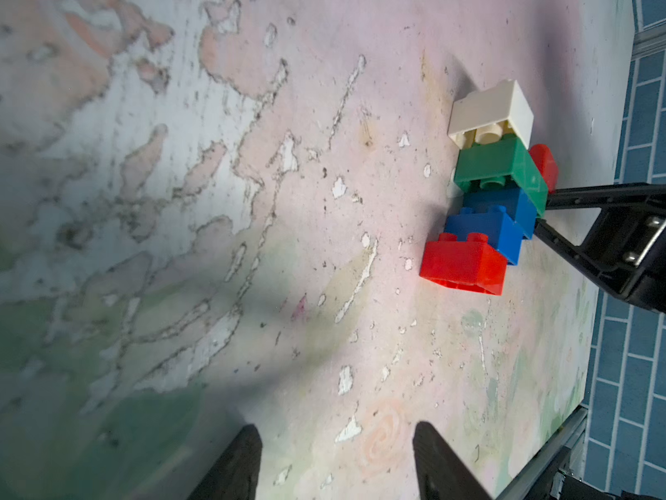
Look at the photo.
Q: Which has the lower depth value, point (663, 251) or point (543, 364)?
A: point (663, 251)
Q: Which is further off, point (423, 275) or point (124, 71)?
A: point (423, 275)
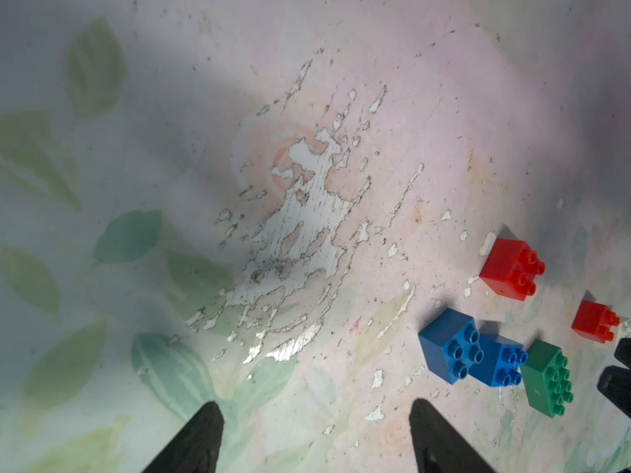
Q: Which has the lower depth value, point (512, 357) or point (385, 274)?
A: point (385, 274)
Q: Which is further off, point (168, 458) or point (529, 424)?
A: point (529, 424)
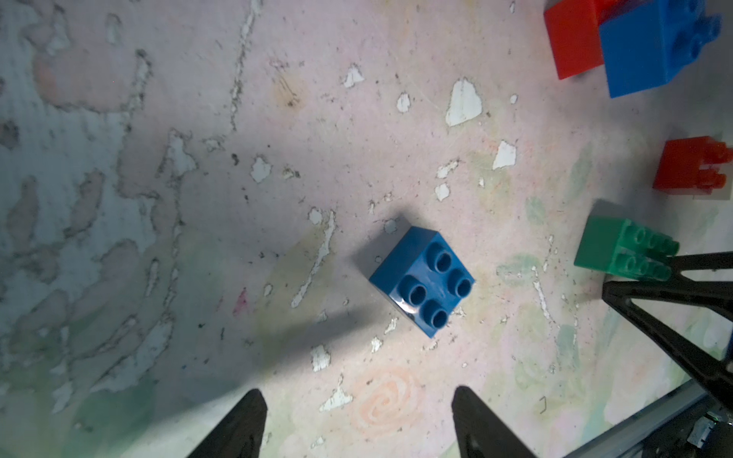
Q: Which has the lower depth value, point (459, 107) or point (302, 137)?
A: point (302, 137)
Q: Which is further off, point (625, 260) or point (590, 334)?
A: point (590, 334)
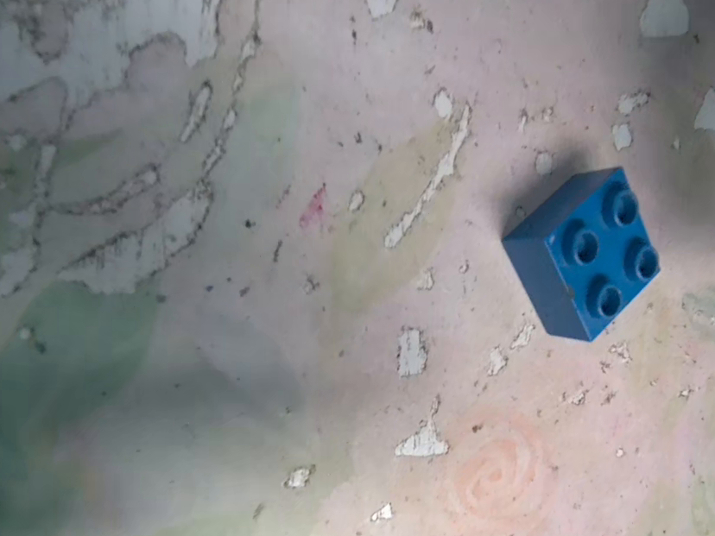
Q: Which has the lower depth value, point (522, 330) or point (144, 171)?
A: point (144, 171)
Q: Which is further off, point (104, 177) or point (489, 135)?
A: point (489, 135)
